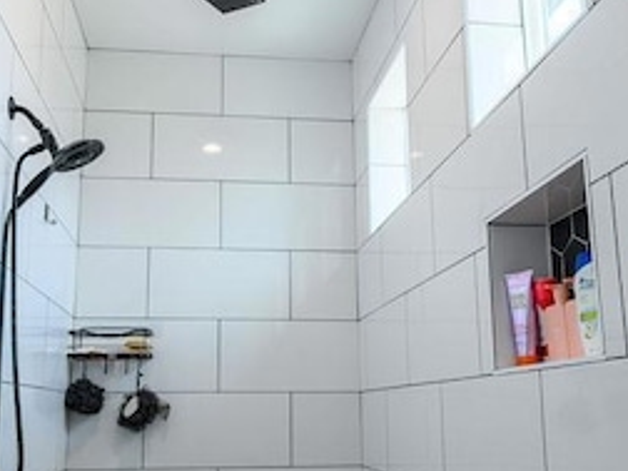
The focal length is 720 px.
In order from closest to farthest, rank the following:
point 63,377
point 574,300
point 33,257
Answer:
point 574,300 < point 33,257 < point 63,377

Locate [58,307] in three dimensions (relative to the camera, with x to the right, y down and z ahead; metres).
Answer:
(-0.81, 0.23, 2.19)

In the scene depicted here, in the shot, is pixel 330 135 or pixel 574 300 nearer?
pixel 574 300

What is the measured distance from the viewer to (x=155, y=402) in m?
2.31

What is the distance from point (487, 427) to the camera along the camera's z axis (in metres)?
1.46

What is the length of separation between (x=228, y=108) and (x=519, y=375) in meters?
1.68

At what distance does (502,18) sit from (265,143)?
1.18 metres

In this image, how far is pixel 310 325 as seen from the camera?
254 cm

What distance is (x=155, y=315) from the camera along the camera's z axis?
8.02 ft

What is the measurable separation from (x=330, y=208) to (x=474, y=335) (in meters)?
1.18

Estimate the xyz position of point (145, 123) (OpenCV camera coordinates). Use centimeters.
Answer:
(-62, -40, 261)

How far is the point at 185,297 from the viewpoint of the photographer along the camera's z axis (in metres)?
2.48

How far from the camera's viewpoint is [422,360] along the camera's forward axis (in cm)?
187

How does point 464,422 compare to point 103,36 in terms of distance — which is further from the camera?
point 103,36

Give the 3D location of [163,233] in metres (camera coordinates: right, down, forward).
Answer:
(-0.54, 0.00, 2.52)

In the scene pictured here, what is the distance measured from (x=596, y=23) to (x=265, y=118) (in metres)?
1.70

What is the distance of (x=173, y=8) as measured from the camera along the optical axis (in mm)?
2440

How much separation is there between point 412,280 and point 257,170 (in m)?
0.89

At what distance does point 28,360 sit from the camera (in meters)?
1.82

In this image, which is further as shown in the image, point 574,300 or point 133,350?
point 133,350

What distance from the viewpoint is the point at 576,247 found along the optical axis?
4.50 feet

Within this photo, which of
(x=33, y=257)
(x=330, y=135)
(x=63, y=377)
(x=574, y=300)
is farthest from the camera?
(x=330, y=135)

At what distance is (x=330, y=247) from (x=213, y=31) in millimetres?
879
